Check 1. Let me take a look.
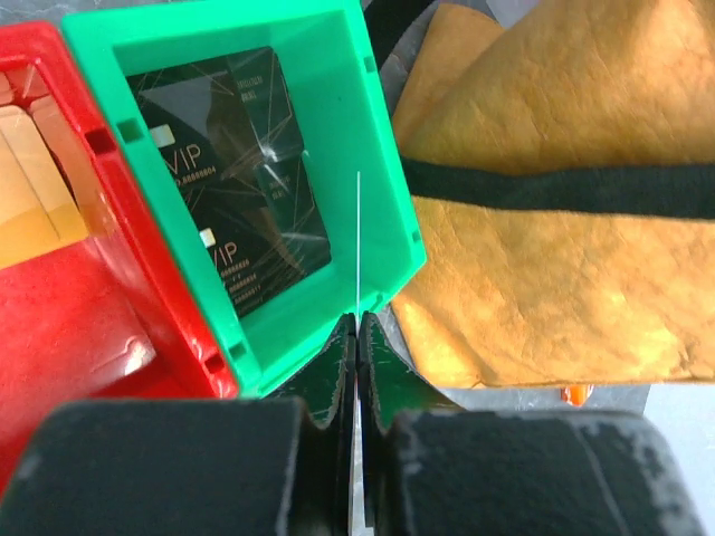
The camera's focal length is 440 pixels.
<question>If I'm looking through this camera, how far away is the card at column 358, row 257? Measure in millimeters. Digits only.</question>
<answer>265</answer>
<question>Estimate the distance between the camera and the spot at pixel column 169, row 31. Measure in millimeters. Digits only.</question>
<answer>144</answer>
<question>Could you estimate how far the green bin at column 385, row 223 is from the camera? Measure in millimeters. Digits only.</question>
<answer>236</answer>
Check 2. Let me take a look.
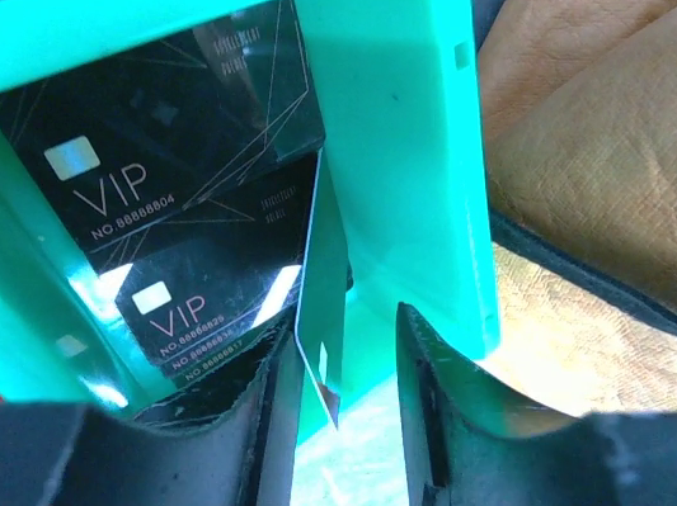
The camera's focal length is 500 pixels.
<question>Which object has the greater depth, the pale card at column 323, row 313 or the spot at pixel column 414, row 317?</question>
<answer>pale card at column 323, row 313</answer>
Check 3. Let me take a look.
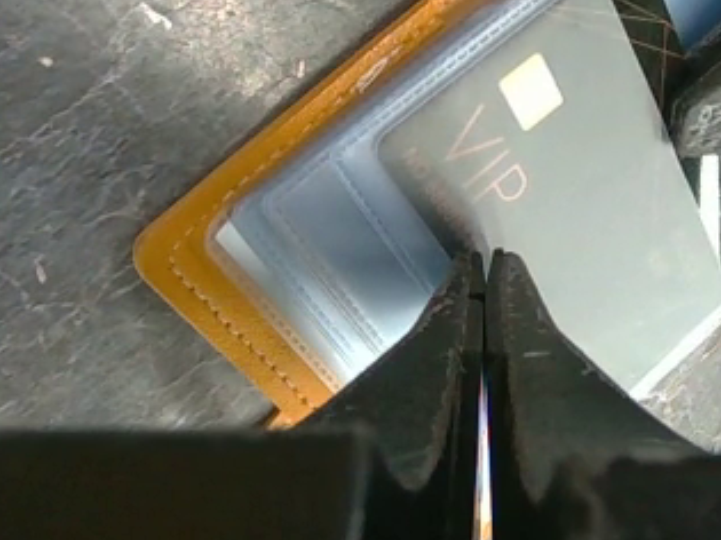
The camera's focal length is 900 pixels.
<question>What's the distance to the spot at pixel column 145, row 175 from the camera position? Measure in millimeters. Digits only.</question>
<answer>128</answer>
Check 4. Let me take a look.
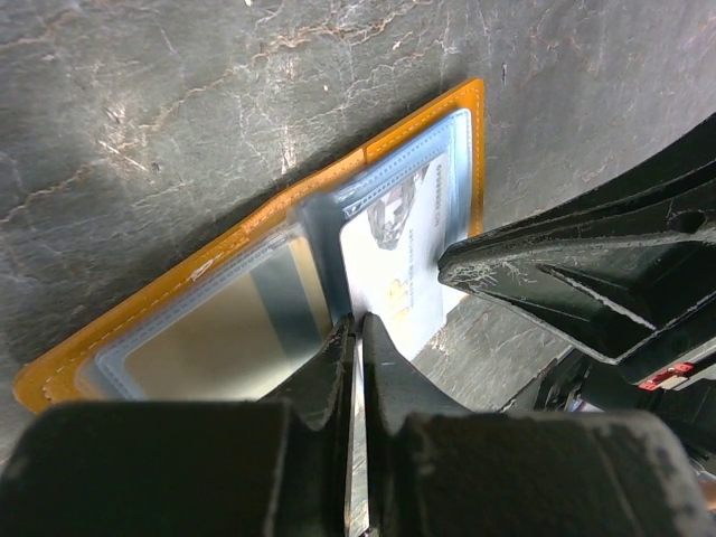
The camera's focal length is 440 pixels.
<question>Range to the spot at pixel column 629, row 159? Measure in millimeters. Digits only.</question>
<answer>339</answer>
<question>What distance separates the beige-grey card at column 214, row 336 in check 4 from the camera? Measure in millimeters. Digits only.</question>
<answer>117</answer>
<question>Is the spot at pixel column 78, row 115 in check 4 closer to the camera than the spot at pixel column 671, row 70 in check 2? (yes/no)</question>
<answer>yes</answer>
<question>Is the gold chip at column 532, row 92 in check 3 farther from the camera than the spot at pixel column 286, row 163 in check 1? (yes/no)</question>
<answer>no</answer>
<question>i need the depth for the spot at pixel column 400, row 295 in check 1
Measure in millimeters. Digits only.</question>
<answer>326</answer>
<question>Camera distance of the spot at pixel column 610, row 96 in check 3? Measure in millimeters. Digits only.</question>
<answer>146</answer>
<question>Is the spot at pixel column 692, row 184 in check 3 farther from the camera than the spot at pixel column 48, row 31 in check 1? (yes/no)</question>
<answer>yes</answer>
